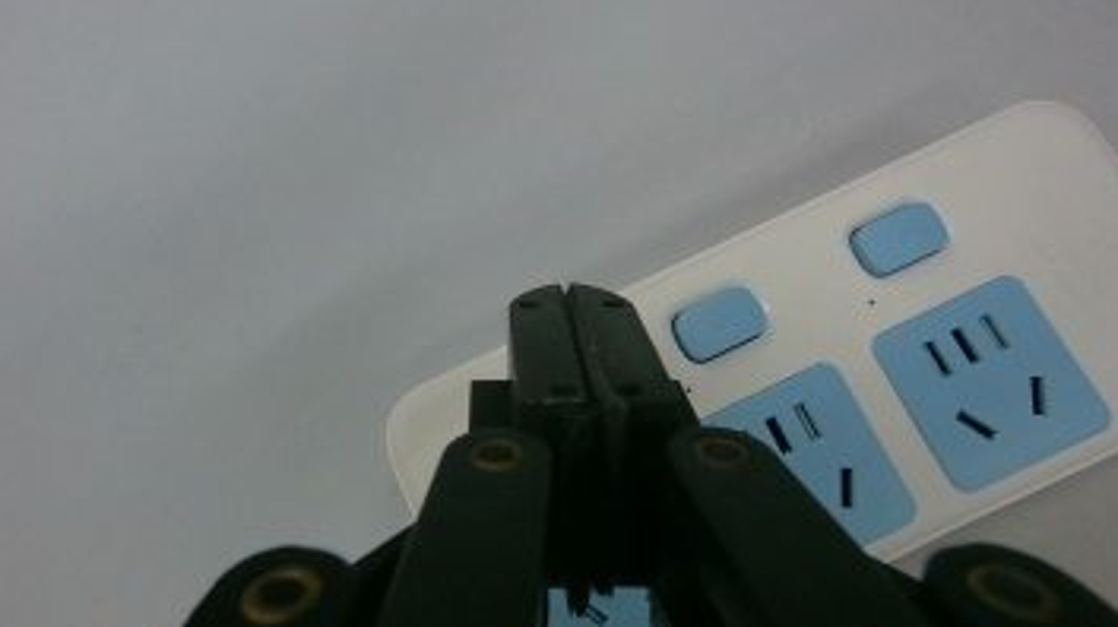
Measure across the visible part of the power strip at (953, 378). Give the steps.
Physical size ≈ 7.0 cm
Endpoints: (859, 181), (1010, 498)
Size in the image = √((1010 - 859)² + (498 - 181)²) = 351 px
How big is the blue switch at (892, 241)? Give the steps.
Physical size ≈ 2.0 cm
Endpoints: (856, 258), (942, 219)
Size in the image = √((942 - 856)² + (258 - 219)²) = 94 px
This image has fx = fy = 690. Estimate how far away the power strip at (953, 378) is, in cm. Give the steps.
Depth = focal length · physical size / size in the image = 690 · 7.0 / 351 = 13.8 cm
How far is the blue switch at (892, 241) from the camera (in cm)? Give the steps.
Depth = focal length · physical size / size in the image = 690 · 2.0 / 94 = 14.7 cm
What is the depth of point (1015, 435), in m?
0.13
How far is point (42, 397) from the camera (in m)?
0.18
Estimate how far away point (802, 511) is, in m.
0.06
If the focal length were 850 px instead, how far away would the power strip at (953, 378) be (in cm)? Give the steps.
Depth = focal length · physical size / size in the image = 850 · 7.0 / 351 = 17.0 cm
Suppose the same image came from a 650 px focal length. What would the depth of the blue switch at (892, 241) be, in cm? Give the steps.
Depth = focal length · physical size / size in the image = 650 · 2.0 / 94 = 13.8 cm
